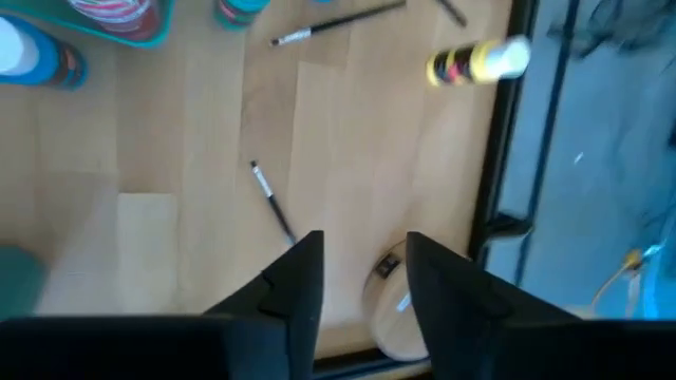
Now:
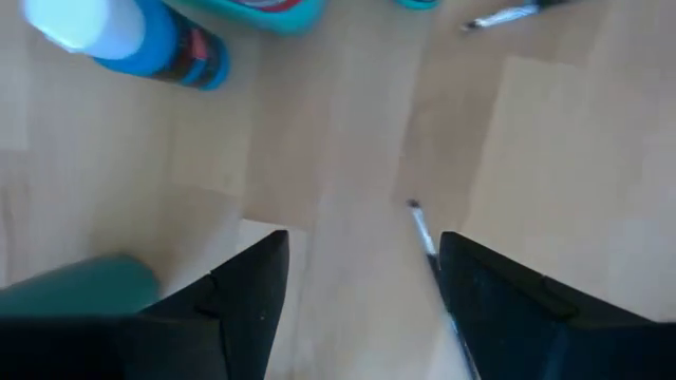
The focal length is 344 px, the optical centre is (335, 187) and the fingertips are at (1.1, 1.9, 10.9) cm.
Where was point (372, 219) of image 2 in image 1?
[225, 178]
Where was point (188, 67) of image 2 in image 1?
[64, 76]
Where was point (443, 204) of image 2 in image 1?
[274, 161]
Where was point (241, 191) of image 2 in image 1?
[114, 170]
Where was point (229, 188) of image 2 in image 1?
[103, 169]
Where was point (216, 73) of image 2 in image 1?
[80, 77]
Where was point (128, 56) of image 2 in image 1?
[27, 73]
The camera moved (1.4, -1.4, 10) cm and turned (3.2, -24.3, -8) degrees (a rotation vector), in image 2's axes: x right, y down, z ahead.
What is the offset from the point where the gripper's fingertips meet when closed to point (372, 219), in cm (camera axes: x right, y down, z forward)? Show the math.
Match in image 1: (225, 178)
Lens distortion: small
Without the rotation = (225, 178) rotated by (-3.2, 24.3, 8) degrees = (375, 193)
Shift in y = 193 − 219 = -26 px
Pixels from centre = 193 − 187 = 6 px
Depth = (focal length × move down − pixels from centre × move ahead) ÷ shift = (344 × (-1.4) − 6 × 10) ÷ (-26) = (-481.6 − 60) ÷ (-26) = -541.6 ÷ (-26) = 20.8 cm
Right of the camera = (x − centre x) × depth ÷ focal length = (372 − 335) × 20.8 ÷ 344 = 2.2 cm
Down from the camera = (y − centre y) × depth ÷ focal length = (219 − 187) × 20.8 ÷ 344 = 1.9 cm
Offset = (right, down, depth) − fingertips = (2.2, 1.9, 20.8) − (1.1, 1.9, 10.9) = (1.1, 0.0, 9.9) cm
Between the fingers? no
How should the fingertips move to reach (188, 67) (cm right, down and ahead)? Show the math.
Match in image 1: (64, 76)
Lens distortion: small
Without the rotation = (64, 76) rotated by (-3.2, 24.3, 8) degrees = (264, 95)
Shift in x = 264 − 188 = 76 px
Pixels from centre = 264 − 335 = -71 px
Depth = (focal length × move right − pixels from centre × move ahead) ÷ shift = (344 × 1.4 − (-71) × 10) ÷ 76 = (481.6 − (-710)) ÷ 76 = 1191.6 ÷ 76 = 15.7 cm
Right of the camera = (x − centre x) × depth ÷ focal length = (188 − 335) × 15.7 ÷ 344 = -6.7 cm
Down from the camera = (y − centre y) × depth ÷ focal length = (67 − 187) × 15.7 ÷ 344 = -5.5 cm
Offset = (right, down, depth) − fingertips = (-6.7, -5.5, 15.7) − (1.1, 1.9, 10.9) = (-7.8, -7.4, 4.8) cm
Between the fingers? no
